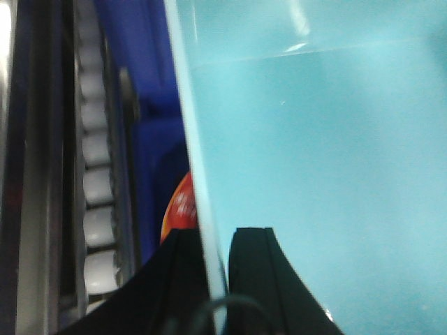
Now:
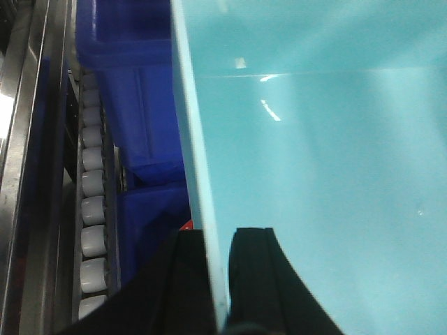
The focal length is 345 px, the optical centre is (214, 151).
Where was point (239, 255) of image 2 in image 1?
on the gripper
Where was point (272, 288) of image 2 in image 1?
on the gripper
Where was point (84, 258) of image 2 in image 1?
[88, 206]
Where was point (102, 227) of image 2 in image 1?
[107, 172]
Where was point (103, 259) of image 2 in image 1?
[110, 210]
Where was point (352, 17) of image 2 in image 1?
out of view
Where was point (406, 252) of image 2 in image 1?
out of view
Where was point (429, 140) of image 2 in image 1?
out of view
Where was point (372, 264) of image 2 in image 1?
out of view
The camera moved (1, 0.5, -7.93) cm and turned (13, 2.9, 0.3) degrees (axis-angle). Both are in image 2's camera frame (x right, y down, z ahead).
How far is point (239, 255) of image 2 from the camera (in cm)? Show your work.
In image 1: it moves with the camera, so can't triangulate
Depth by eye ~ 9.2 cm
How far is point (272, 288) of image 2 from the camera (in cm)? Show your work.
In image 1: it moves with the camera, so can't triangulate
Depth by eye ~ 8.0 cm
